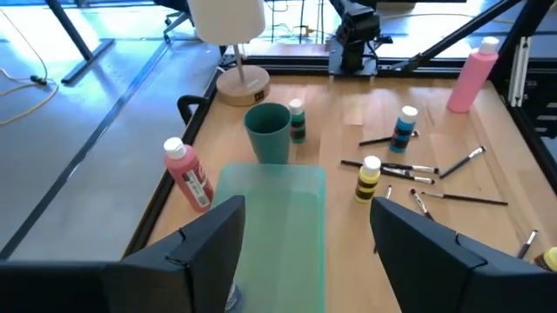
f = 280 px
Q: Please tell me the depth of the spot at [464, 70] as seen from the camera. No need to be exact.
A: ~0.6 m
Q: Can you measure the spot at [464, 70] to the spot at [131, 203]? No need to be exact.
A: ~1.6 m
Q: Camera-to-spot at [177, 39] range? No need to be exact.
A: ~2.8 m
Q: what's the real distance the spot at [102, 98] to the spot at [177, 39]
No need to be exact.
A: ~1.0 m
